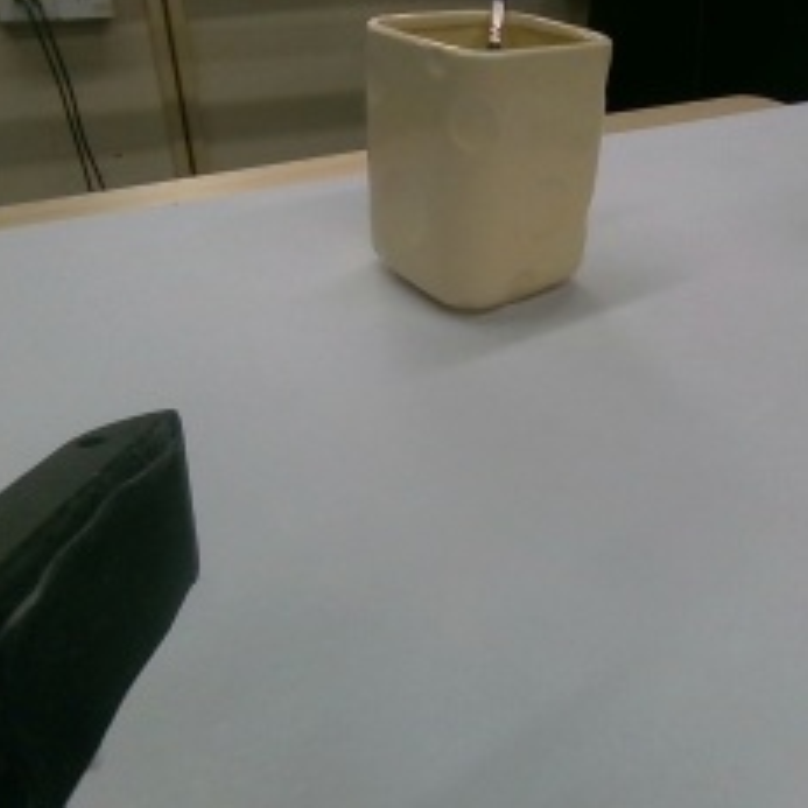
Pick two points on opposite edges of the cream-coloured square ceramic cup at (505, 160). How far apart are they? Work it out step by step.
Actual size ≈ 9.6 cm
Opposite edges: (369, 160), (596, 160)
Apparent size = 596 − 369 = 227 px
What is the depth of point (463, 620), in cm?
20.0
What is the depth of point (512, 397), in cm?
28.4
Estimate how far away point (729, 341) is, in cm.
32.5
